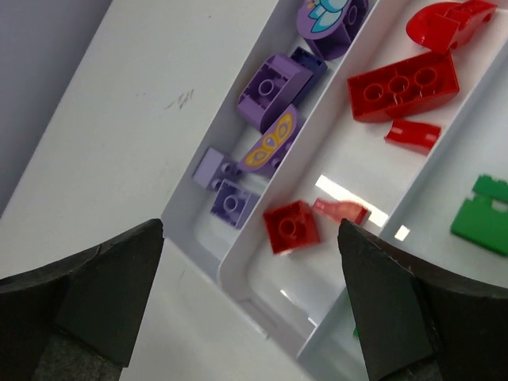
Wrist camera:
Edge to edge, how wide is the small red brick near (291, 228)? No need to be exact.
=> 0.04 m
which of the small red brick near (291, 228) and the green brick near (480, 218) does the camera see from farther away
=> the small red brick
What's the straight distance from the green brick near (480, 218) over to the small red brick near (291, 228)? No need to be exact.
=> 0.12 m
